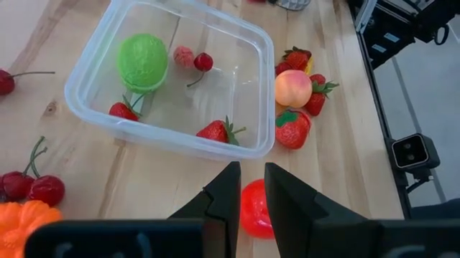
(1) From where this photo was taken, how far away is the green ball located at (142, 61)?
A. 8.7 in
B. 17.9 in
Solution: A
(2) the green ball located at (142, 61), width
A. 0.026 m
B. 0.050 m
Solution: B
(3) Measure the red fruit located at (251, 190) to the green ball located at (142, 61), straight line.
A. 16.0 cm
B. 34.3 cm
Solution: A
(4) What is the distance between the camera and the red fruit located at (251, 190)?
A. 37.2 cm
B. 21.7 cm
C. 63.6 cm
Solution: B
